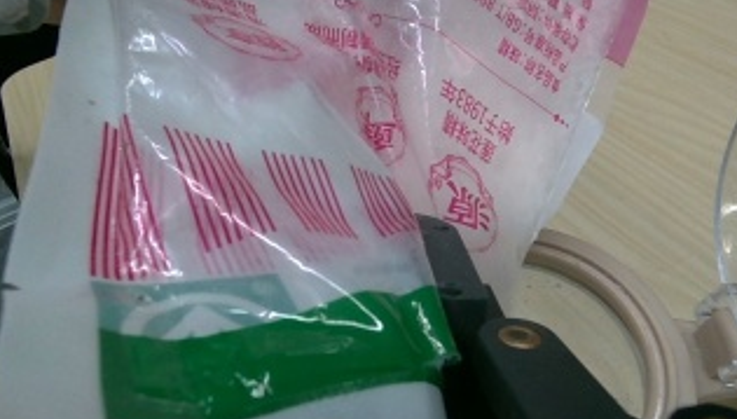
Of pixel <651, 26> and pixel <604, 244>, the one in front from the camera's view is pixel <604, 244>.
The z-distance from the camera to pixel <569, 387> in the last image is 6.1 centimetres.
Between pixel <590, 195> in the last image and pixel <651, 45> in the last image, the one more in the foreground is pixel <590, 195> in the last image.
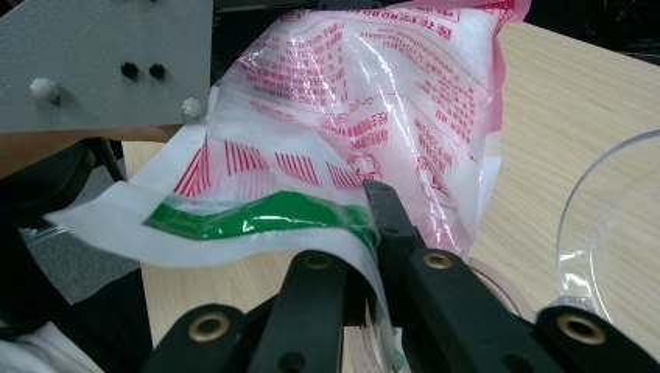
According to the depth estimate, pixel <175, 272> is 28.8 centimetres from the camera.
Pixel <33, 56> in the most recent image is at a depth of 8.1 centimetres.
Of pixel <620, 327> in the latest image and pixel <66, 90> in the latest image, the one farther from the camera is pixel <620, 327> in the latest image.
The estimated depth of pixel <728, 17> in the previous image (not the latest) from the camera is 35.5 centimetres.
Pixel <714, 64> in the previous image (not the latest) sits 32.5 centimetres from the camera.
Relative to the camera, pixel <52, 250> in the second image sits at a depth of 120.8 centimetres.
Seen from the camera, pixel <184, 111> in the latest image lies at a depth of 8.5 centimetres.
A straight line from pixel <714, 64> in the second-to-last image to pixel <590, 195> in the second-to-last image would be 14.4 centimetres long.
